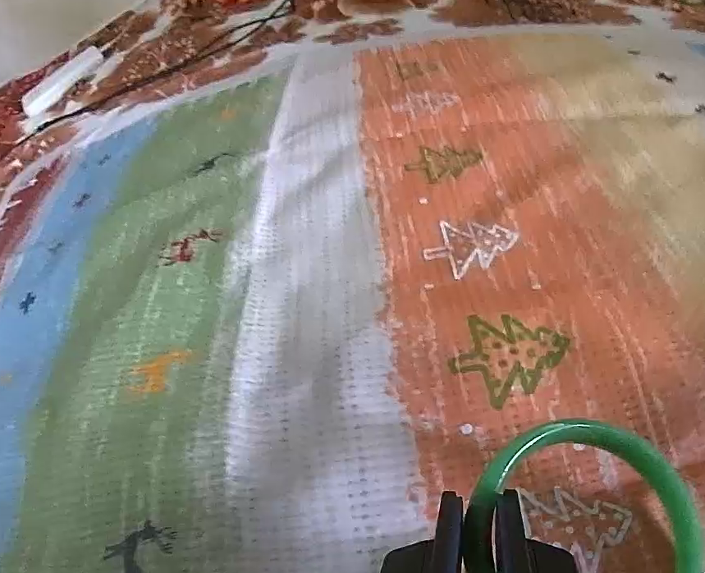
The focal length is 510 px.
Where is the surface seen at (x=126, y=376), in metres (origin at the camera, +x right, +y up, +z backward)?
(-0.103, -0.035, -0.209)

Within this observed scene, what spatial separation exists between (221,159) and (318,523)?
258 mm

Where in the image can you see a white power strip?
(63, 79)

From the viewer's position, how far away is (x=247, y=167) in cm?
31.1

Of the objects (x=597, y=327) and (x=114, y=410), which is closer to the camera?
(x=597, y=327)

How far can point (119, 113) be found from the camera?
49.0 centimetres

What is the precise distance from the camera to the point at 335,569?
13.2 cm

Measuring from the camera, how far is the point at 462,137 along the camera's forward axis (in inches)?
11.23

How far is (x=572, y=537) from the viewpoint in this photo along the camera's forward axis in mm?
122

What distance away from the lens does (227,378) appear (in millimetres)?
193

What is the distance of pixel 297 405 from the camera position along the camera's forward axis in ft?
0.582

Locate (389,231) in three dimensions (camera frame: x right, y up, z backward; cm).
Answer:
(1.7, 2.6, -23.6)

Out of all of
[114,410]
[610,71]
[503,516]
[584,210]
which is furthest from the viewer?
[610,71]

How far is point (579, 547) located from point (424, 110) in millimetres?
275

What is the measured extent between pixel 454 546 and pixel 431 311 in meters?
0.117

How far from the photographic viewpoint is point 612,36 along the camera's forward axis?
40.0 cm

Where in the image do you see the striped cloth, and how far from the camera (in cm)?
(305, 304), 21.3 cm

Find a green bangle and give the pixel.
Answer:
(683,510)

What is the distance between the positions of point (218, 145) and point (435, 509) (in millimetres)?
295

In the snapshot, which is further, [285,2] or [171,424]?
[285,2]
